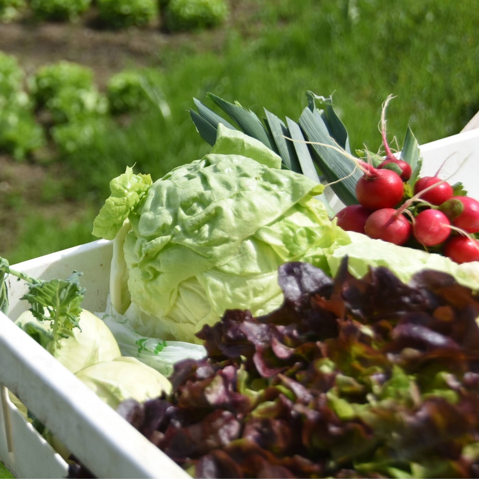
Question: distance camera the outer lettuce leaf near (120, 203)
I need it in cm.
Answer: 86.0 cm.

Question: What's the distance from my viewpoint to the butterhead lettuce near (212, 239)? I need it in cm.
Answer: 80.6 cm.

Question: How far off is the red radish near (388, 226) from whoever took this picture? I need it in cm.
Answer: 91.9 cm.

Question: How far does the camera sit from the kohlrabi leaf near (57, 304)? I need it in cm.
Answer: 79.3 cm.

Question: What is the true 3D distance from the kohlrabi leaf near (57, 304) to the butterhead lettuce near (212, 239)? I need it in cm.
Answer: 14.1 cm.

Question: point (49, 376) or point (253, 241) nearer to camera
Answer: Point (49, 376).

Question: Depth of point (368, 296) from the viewer? I need it in cm.
Answer: 69.5 cm.

Question: What distance is point (211, 382) from the camera at? I need it in cm.
Answer: 67.4 cm.

